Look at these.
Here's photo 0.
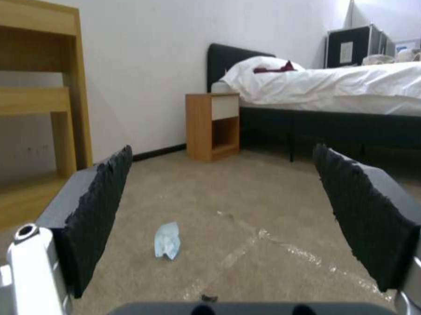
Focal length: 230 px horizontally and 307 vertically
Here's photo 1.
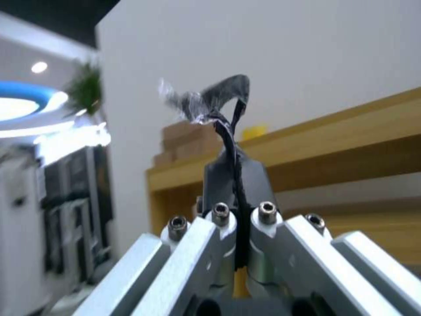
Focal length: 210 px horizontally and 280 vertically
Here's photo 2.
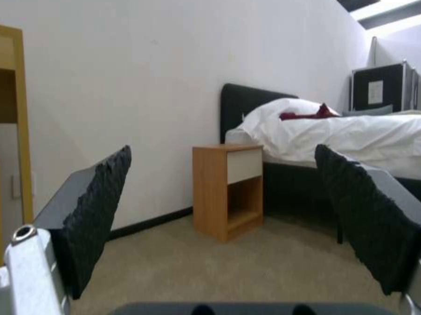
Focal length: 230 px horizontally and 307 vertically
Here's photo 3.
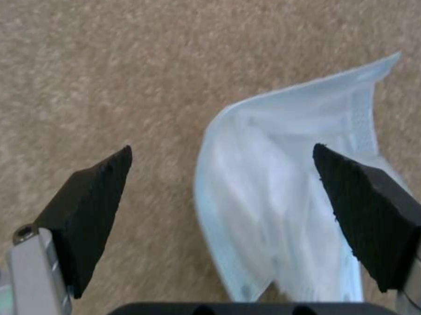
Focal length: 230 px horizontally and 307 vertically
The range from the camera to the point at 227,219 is 0.16 metres.
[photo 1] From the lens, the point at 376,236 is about 0.66 metres away.
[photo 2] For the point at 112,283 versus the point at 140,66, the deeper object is the point at 140,66.
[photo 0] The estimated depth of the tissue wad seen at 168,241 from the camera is 0.88 metres.
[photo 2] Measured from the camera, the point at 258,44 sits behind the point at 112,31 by 0.95 metres.
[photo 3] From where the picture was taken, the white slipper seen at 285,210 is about 0.15 metres away.
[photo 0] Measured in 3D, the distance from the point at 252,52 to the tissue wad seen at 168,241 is 2.49 metres.
